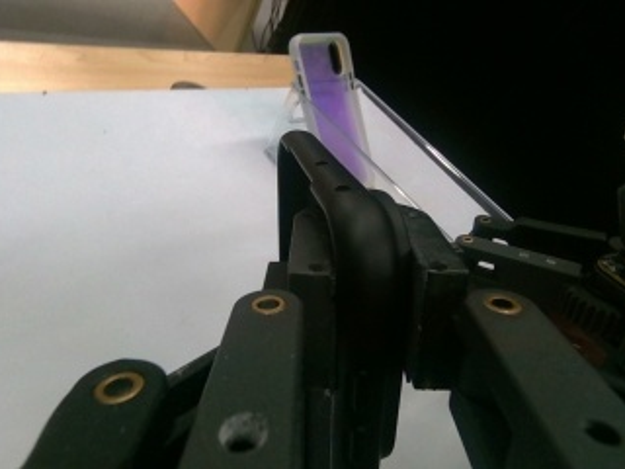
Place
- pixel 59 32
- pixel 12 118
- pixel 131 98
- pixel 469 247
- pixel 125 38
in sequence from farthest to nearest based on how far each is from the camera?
pixel 125 38, pixel 59 32, pixel 131 98, pixel 12 118, pixel 469 247

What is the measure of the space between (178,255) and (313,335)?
224 millimetres

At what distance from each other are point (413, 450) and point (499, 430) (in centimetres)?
22.0

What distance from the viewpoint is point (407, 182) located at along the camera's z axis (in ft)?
1.572

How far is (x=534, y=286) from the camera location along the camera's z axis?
165 mm

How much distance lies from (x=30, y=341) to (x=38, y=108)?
0.627 feet

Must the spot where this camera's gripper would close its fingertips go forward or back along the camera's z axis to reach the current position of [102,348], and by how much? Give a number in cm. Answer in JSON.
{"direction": "forward", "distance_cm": 11.2}

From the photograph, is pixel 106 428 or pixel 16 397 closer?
pixel 106 428

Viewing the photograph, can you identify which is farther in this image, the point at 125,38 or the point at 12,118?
the point at 125,38

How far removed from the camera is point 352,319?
8.7 cm

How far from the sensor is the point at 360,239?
8.9 cm

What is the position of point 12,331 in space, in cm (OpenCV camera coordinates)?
(-15.0, 4.8, 21.1)

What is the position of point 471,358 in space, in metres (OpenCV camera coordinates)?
(0.029, 0.023, 0.078)

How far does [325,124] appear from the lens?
36.2 cm

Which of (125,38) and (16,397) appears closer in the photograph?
(16,397)

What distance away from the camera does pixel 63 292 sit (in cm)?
23.5

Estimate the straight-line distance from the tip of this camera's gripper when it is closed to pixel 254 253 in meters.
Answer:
0.209

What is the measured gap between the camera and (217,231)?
312 millimetres

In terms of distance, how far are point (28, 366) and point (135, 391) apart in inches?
7.29

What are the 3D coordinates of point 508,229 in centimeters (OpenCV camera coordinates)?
(9.1, -0.2, 19.5)

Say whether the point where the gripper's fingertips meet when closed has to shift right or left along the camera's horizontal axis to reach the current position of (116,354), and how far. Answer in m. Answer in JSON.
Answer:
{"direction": "left", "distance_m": 0.114}

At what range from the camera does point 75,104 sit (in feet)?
1.100

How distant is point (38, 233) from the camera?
0.822ft

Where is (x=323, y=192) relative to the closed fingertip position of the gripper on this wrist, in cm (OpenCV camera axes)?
(-0.8, -1.3, -0.3)

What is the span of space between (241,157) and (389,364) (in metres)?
0.316

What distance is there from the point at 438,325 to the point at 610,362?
0.365 ft

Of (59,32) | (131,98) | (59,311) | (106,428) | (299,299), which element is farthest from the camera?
(59,32)
